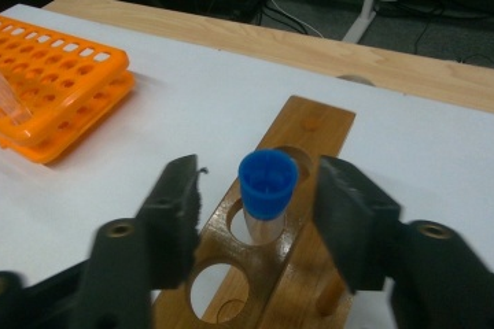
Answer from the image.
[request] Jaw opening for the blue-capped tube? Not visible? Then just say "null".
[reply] 1.4 centimeters
